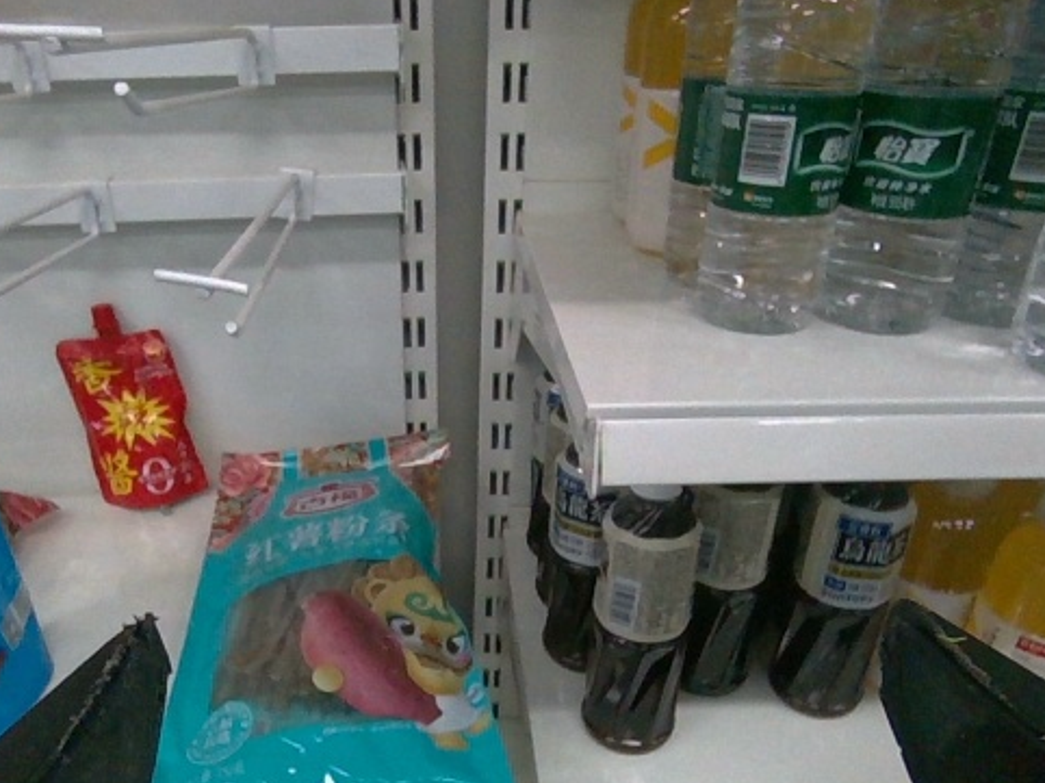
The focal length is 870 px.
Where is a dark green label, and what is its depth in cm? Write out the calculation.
Location: (924, 144)
Edge pixels: (859, 137), (982, 165)
Apparent size = √((982 - 859)² + (165 - 137)²) = 126 px
True size ≈ 5.7 cm
Depth = focal length × true size / apparent size = 870 × 5.7 / 126 = 39.4 cm
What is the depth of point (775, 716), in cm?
61.9
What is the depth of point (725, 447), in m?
0.384
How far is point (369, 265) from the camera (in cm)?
70.1
